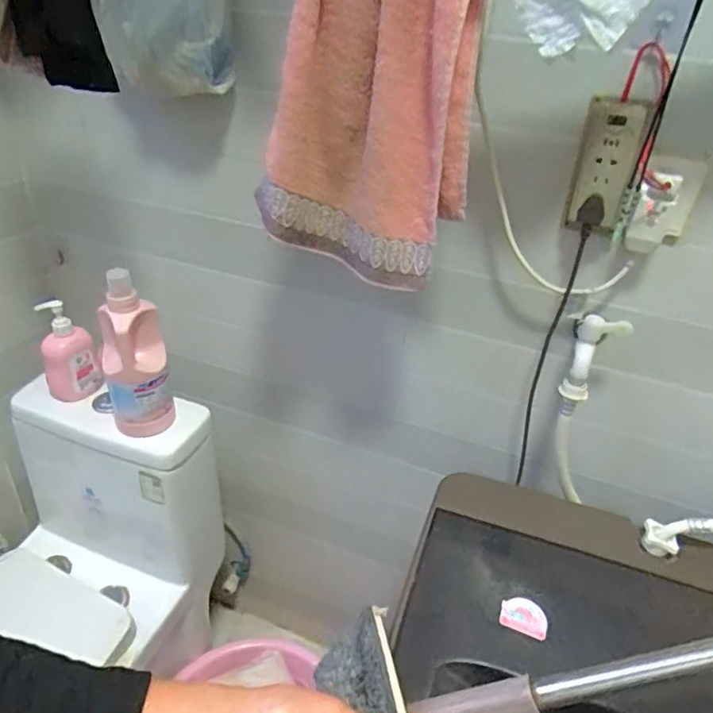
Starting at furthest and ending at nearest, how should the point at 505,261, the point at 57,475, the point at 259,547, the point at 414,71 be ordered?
the point at 259,547, the point at 57,475, the point at 505,261, the point at 414,71

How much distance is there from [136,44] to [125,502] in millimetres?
855

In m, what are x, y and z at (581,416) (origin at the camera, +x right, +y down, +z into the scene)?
(0.337, 0.090, 0.827)

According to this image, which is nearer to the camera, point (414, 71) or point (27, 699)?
point (27, 699)

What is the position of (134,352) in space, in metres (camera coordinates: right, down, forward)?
(-0.333, -0.005, 0.830)

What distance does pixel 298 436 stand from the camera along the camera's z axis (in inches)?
43.39

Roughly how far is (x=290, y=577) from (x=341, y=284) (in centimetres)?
82.4

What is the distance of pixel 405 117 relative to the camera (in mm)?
582

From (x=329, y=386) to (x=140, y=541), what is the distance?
1.790 ft

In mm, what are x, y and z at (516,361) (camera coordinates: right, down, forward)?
(250, 8, 865)

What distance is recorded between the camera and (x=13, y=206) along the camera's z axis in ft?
3.204

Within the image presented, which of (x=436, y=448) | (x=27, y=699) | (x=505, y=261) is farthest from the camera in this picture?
(x=436, y=448)

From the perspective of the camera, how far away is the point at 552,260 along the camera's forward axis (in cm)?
76.2

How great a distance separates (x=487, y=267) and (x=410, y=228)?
0.676 feet

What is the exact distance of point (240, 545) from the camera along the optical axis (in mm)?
1336

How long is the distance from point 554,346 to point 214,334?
61.0 centimetres

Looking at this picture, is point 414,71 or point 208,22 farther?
point 208,22

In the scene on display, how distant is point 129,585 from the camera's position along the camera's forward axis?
105.1 centimetres

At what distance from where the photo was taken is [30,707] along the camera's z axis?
1.094ft

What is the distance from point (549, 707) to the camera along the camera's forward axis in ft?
1.428

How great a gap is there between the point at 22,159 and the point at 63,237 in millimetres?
153

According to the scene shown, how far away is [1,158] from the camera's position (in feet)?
3.013

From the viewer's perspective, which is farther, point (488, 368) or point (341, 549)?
point (341, 549)
